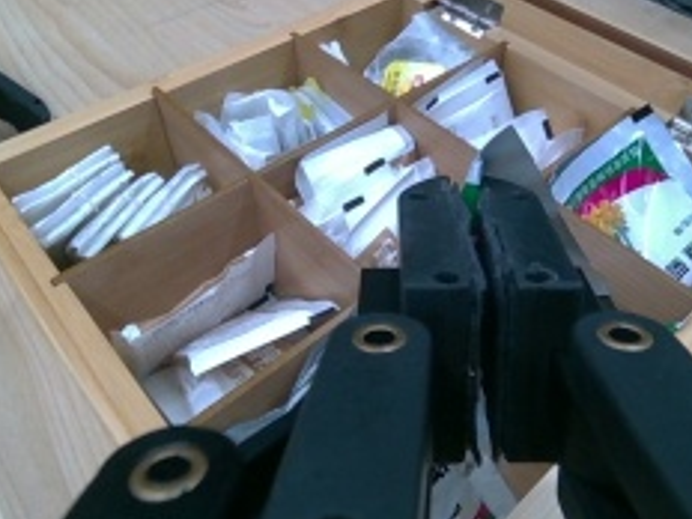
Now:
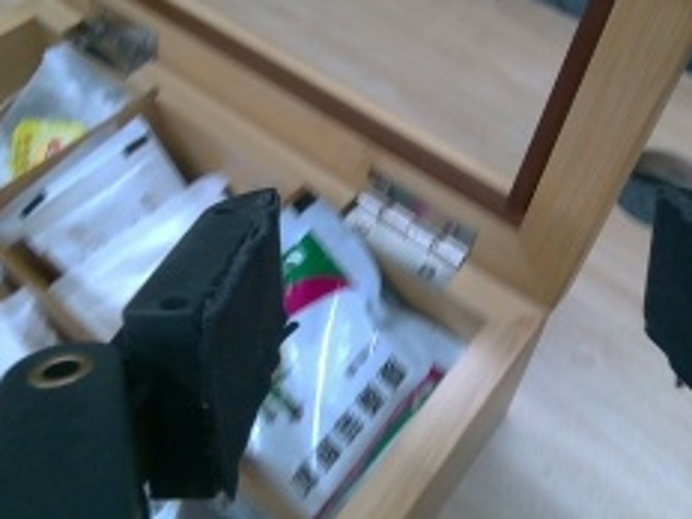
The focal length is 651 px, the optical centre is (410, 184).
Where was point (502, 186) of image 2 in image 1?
out of view
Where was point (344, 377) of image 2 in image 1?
[673, 234]
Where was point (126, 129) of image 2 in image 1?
[487, 65]
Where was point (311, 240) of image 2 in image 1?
[643, 141]
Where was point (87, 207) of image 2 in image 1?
[461, 113]
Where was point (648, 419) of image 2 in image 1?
out of view
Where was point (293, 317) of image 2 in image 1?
[630, 193]
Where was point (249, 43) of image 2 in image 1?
[582, 12]
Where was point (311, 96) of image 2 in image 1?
[638, 48]
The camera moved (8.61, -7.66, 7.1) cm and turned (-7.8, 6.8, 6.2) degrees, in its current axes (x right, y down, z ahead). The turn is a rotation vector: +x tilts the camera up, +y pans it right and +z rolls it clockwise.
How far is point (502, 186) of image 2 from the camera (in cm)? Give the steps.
In image 1: out of view, so can't triangulate
Depth by eye ≈ 17.9 cm
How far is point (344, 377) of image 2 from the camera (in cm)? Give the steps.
In image 1: (673, 234)
Lens distortion: small
With the camera's turn undone = (673, 234) rotated by (7.8, -6.8, -6.2) degrees = (586, 122)
Shift in y = 122 − 377 = -255 px
Pixels from centre = 122 − 184 = -62 px
Depth = (focal length × move down − pixels from centre × move ahead) / shift = (651 × (-7.66) − (-62) × 7.1) / (-255) = (-4986.66 − (-440.2)) / (-255) = -4546.46 / (-255) = 17.8 cm
